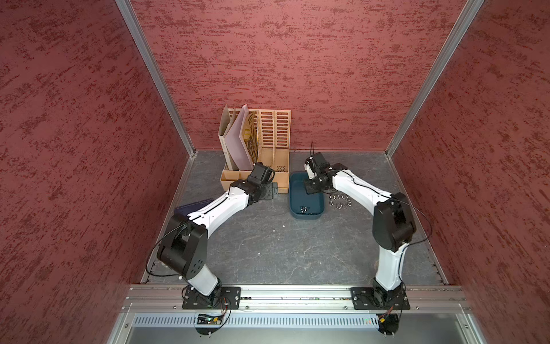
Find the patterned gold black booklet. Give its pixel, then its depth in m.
(250, 136), 1.022 m
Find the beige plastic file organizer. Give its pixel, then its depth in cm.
(266, 134), 117.4 cm
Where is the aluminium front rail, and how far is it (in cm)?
(254, 297), 76.8 cm
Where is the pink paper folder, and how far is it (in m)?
(240, 155), 1.024 m
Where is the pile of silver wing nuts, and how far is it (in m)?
(303, 209), 0.978 m
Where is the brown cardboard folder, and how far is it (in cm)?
(226, 119), 98.5 cm
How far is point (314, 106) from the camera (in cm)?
102.9
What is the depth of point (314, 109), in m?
1.05
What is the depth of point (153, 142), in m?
0.91
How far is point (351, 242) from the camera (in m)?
0.89
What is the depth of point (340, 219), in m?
0.96
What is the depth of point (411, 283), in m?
0.80
